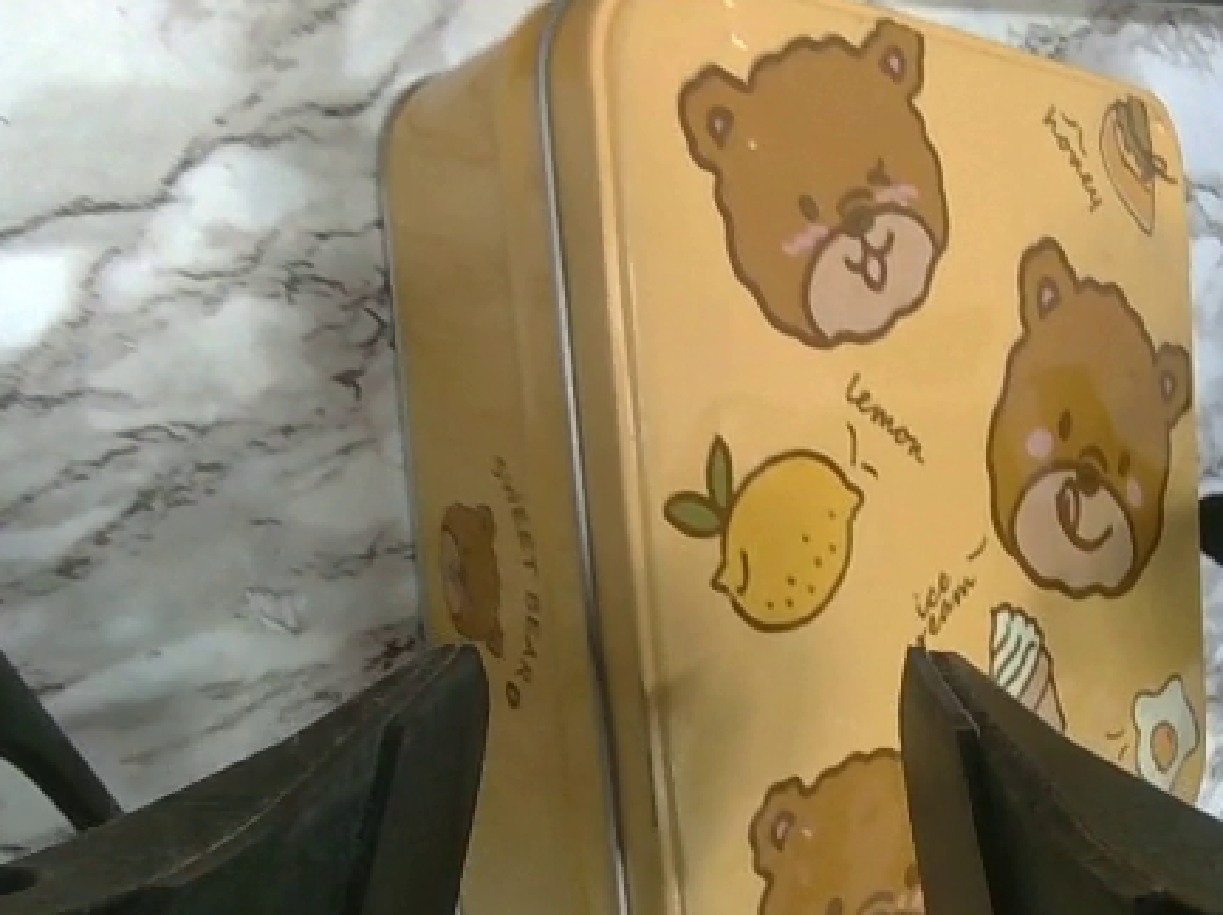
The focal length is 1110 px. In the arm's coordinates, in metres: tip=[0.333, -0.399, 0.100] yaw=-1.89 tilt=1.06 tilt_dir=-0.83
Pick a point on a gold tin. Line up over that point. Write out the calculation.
Gold tin: at (792, 283)
Spot straight below the gripper: (611, 664)
Offset right in the picture: about 0.029 m
Offset up in the picture: about 0.058 m
Picture right, in the arm's axes = (cos(yaw), sin(yaw)) = (cos(-1.89), sin(-1.89)) = (-0.314, -0.949)
Picture up, in the arm's axes = (-sin(yaw), cos(yaw)) = (0.949, -0.314)
Move = offset right * picture right + offset up * picture up = 0.029 * (-0.314, -0.949) + 0.058 * (0.949, -0.314) = (0.046, -0.046) m
Goal = tip + move = (0.333, -0.399) + (0.046, -0.046) = (0.379, -0.445) m
Length of the move = sqrt(0.046^2 + (-0.046)^2) = 0.065 m
Lined up before the move (within 0.02 m)? 0.065 >= 0.02, so no
